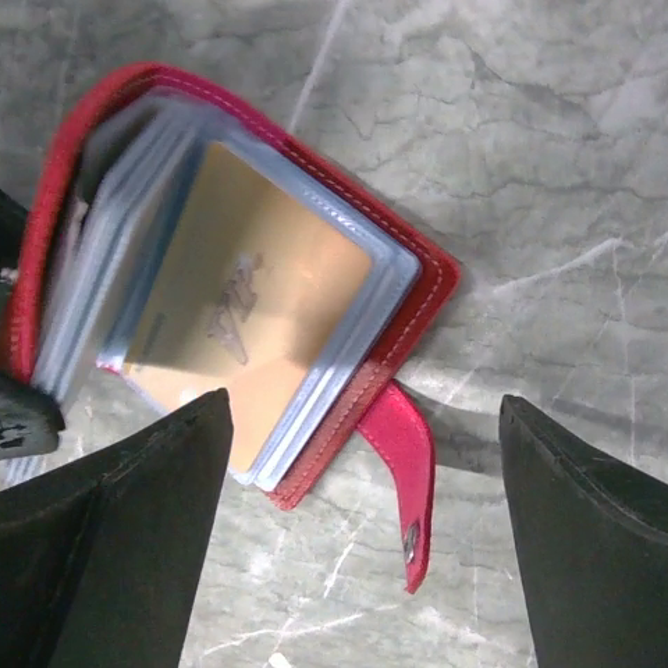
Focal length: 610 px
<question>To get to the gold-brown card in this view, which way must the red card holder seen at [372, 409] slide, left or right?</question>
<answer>left</answer>
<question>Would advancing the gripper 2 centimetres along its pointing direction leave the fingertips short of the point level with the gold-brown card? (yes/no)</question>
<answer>yes</answer>
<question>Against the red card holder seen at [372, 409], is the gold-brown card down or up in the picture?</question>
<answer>up</answer>
